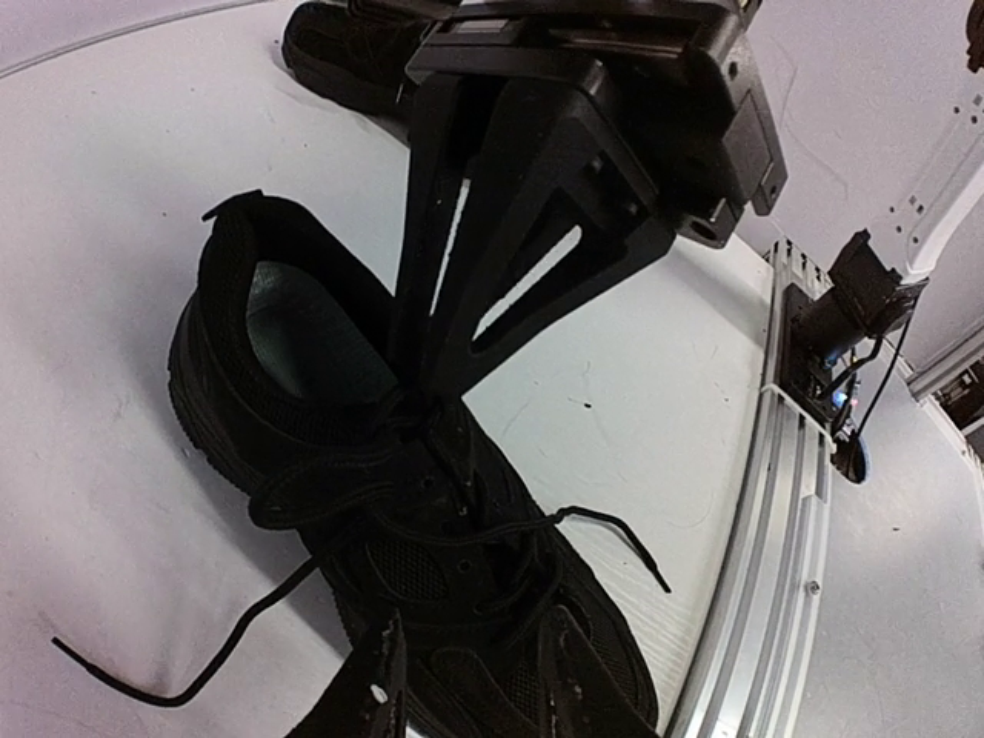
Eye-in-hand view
To touch the shoe at [349, 57], the robot must shift its gripper 11.2 cm left, 15.3 cm up and 39.9 cm forward.
